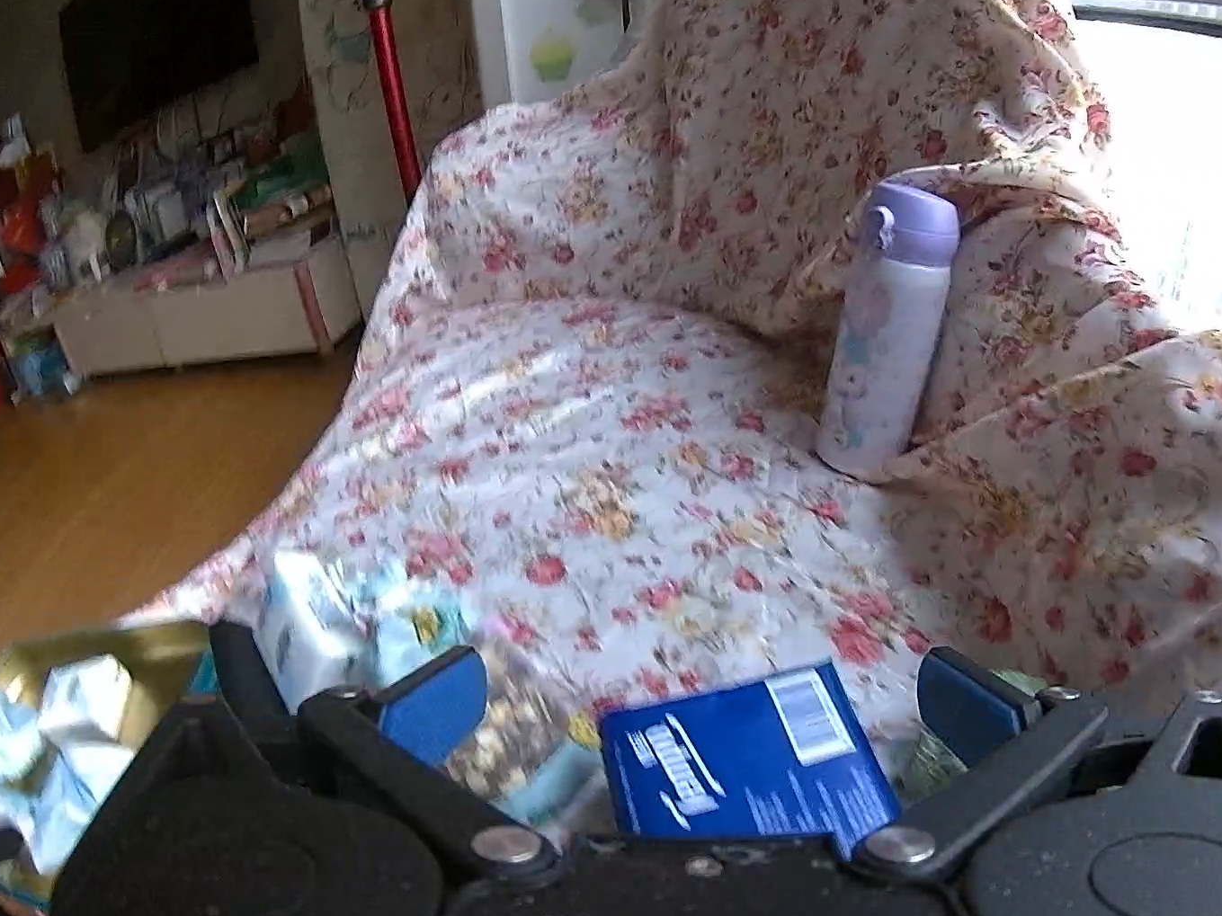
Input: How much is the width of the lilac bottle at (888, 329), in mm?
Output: 63 mm.
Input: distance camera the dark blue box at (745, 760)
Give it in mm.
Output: 228 mm.
